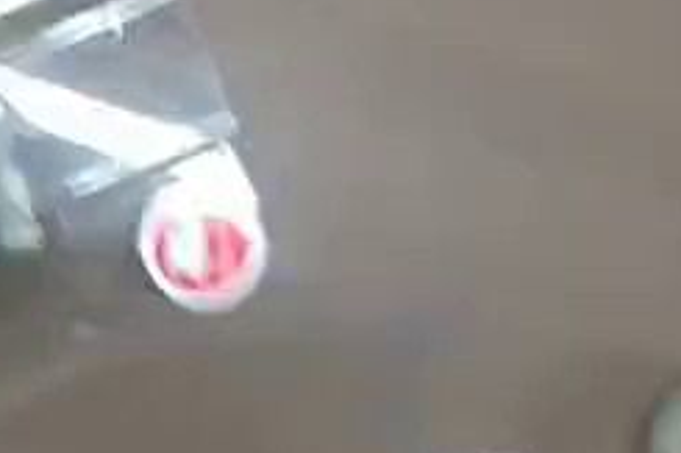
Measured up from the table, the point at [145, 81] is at 0 centimetres.
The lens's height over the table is 60 centimetres.
